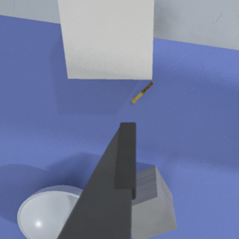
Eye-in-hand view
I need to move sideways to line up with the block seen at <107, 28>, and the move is 5.1 cm to the left.
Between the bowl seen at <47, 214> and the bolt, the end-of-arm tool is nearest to the bolt.
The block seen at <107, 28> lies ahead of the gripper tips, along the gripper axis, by 3.8 cm.
